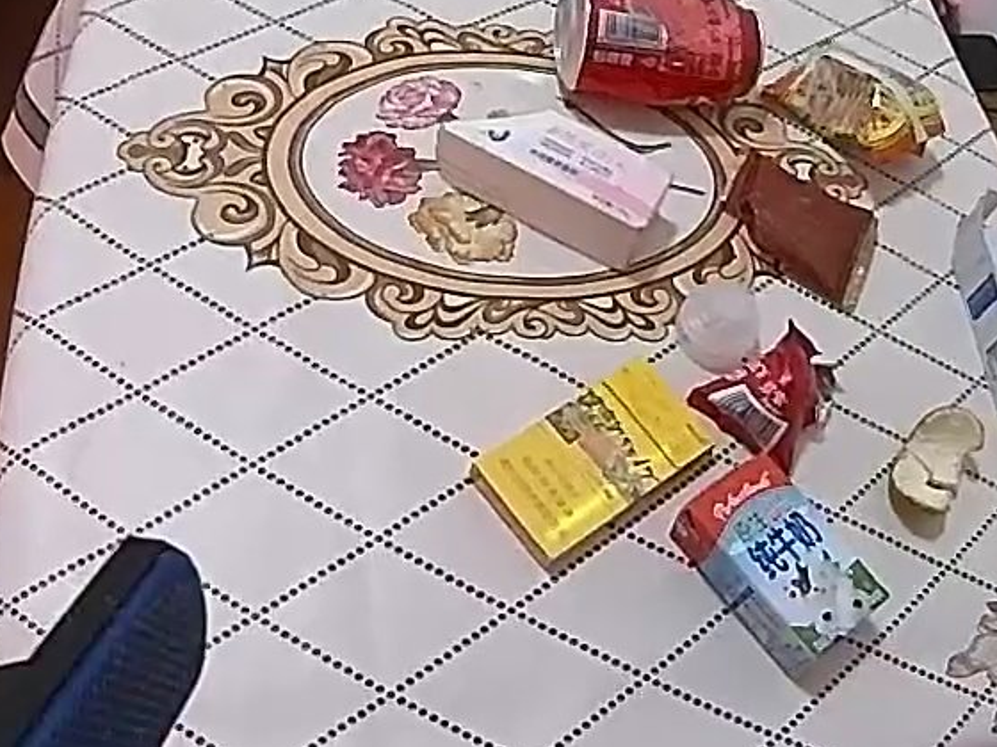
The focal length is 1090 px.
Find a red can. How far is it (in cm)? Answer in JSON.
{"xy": [657, 43], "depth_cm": 58.3}
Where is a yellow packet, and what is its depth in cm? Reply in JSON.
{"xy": [593, 457], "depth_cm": 46.9}
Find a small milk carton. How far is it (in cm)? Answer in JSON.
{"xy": [796, 573], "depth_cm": 43.8}
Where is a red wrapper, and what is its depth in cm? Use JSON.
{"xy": [762, 399], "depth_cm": 49.5}
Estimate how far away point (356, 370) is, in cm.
47.7
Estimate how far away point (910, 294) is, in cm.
59.3
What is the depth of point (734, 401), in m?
0.504
